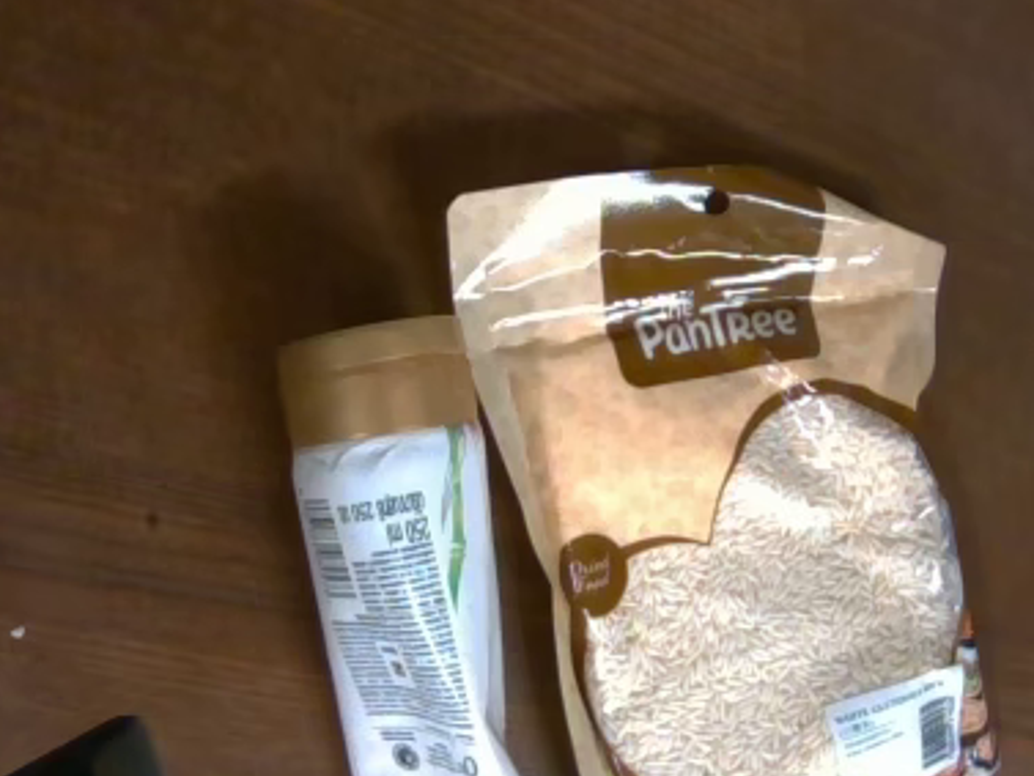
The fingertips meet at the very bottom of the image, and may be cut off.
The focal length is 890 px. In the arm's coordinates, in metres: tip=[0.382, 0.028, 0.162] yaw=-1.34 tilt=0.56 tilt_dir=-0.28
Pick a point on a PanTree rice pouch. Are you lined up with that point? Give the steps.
PanTree rice pouch: at (695, 305)
Spot straight below the gripper: (452, 598)
Offset right in the image ≈ 0.077 m
Offset up in the image ≈ 0.082 m
Image right, in the arm's axes = (cos(yaw), sin(yaw)) = (cos(-1.34), sin(-1.34)) = (0.229, -0.973)
Image up, in the arm's axes = (-sin(yaw), cos(yaw)) = (0.973, 0.229)
Move = offset right × image right + offset up × image up = 0.077 × (0.229, -0.973) + 0.082 × (0.973, 0.229) = (0.097, -0.056) m
New position = tip + move = (0.382, 0.028) + (0.097, -0.056) = (0.479, -0.028) m
Distance to move = √(0.097² + (-0.056)²) = 0.112 m
Lined up (within 0.02 m)? 0.112 ≥ 0.02, so no
